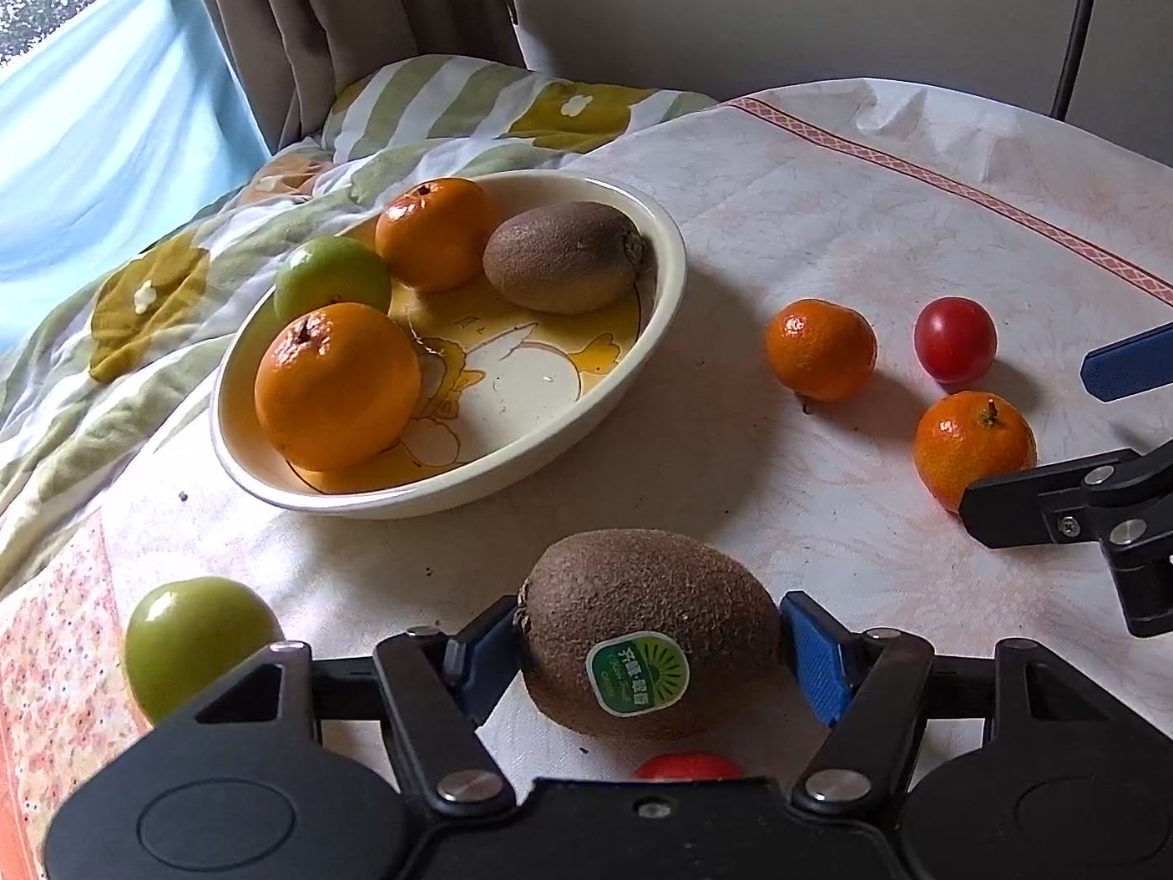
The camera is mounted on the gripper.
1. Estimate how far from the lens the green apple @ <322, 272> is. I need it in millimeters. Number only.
220
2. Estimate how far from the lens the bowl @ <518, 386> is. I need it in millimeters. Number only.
225
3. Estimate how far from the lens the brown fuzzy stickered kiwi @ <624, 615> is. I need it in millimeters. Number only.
122
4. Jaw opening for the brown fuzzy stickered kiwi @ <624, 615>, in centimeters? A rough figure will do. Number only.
6
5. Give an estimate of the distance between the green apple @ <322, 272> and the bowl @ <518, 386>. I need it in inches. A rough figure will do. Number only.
4
